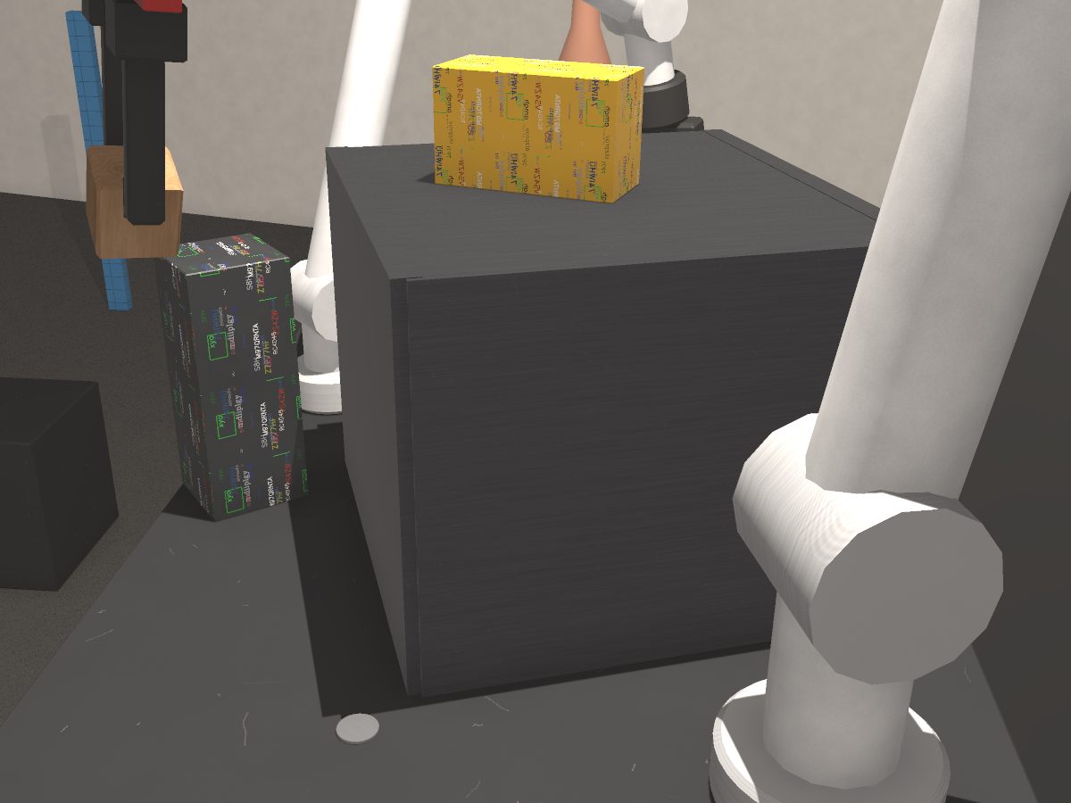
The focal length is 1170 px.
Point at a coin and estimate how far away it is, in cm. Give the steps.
Pixel: (357, 728)
Opposite edges: (336, 728), (378, 728)
Size in the image = 378 - 336 = 42 px
Real size ≈ 2.4 cm
Depth = focal length × real size / size in the image = 1170 × 2.4 / 42 = 66.9 cm
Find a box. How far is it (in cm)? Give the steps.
Pixel: (538, 127)
Opposite edges: (433, 121), (641, 136)
Size in the image = √((641 - 433)² + (136 - 121)²) = 209 px
Real size ≈ 13.2 cm
Depth = focal length × real size / size in the image = 1170 × 13.2 / 209 = 73.9 cm
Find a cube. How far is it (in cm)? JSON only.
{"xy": [110, 210], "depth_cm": 41.5}
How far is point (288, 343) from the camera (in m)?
0.856
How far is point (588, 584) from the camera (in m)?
0.691
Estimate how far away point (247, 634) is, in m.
0.747
